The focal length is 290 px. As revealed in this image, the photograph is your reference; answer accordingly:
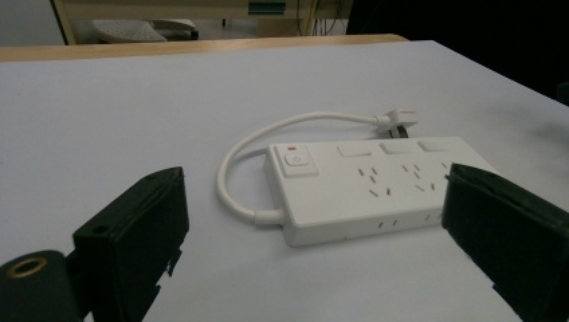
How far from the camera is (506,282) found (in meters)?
0.07

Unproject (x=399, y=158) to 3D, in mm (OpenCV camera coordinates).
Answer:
(103, -2, 263)

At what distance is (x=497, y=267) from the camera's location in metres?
0.07

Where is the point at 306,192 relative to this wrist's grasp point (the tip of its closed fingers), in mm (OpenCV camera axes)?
(6, 16, 101)

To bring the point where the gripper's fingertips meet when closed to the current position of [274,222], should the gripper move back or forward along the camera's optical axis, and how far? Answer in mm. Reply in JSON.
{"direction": "forward", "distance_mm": 97}

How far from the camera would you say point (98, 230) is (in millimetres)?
61

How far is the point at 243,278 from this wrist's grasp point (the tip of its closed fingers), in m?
0.10

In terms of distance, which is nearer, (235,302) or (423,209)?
(235,302)

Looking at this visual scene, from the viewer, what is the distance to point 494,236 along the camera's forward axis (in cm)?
7.4

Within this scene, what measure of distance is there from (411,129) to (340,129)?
9.5cm

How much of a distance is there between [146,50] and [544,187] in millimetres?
542

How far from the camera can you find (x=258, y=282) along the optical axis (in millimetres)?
183

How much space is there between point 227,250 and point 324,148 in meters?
0.12

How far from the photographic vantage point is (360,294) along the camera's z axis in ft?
0.61

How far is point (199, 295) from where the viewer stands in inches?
6.74

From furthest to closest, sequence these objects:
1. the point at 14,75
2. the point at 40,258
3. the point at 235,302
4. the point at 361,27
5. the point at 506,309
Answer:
the point at 361,27 → the point at 14,75 → the point at 506,309 → the point at 235,302 → the point at 40,258

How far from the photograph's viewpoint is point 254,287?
180mm

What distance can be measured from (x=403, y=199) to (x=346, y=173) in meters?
0.05

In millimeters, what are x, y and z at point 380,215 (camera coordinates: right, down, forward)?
(70, 39, 212)

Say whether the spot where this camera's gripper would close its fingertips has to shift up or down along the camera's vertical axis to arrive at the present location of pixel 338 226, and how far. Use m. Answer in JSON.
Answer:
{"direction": "down", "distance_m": 0.038}

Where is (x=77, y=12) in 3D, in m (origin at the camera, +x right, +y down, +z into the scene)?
(-0.822, -0.588, 1.143)

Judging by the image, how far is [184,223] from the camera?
8.9cm

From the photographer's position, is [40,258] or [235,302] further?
[235,302]

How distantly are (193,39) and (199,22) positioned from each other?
36.9cm

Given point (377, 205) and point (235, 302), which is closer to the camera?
point (235, 302)

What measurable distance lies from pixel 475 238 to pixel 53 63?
44.3 cm

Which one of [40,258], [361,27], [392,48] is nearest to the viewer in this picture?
[40,258]
